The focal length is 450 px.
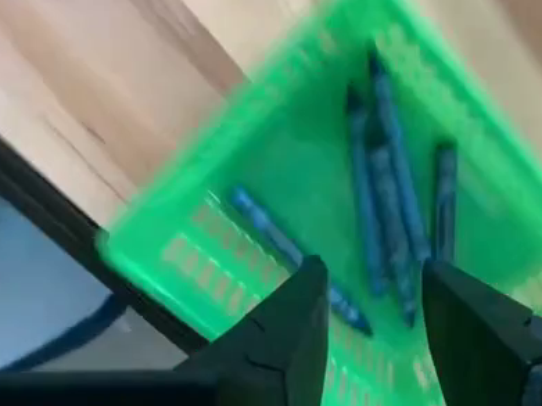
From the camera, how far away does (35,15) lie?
0.177 m

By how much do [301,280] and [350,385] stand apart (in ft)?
0.357

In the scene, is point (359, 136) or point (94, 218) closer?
point (359, 136)

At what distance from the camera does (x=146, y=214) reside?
0.468 ft

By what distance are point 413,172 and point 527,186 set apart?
0.168ft

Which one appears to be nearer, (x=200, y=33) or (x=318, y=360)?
(x=318, y=360)

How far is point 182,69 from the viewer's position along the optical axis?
177 millimetres

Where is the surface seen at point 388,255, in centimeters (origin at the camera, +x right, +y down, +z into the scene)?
(5.2, 2.3, 19.2)

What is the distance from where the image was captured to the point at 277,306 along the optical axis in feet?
0.254

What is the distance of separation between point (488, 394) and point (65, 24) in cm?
18.2

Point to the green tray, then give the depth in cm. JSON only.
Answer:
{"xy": [165, 248], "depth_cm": 15.7}

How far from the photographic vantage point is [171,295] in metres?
0.149

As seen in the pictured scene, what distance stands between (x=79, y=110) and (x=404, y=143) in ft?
0.424

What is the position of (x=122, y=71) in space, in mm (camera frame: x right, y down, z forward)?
(-55, -50, 181)

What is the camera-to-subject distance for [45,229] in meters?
0.213

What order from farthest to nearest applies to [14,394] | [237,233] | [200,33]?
[237,233] > [200,33] > [14,394]

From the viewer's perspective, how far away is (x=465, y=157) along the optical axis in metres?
0.171

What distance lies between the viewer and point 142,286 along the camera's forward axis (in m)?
0.148
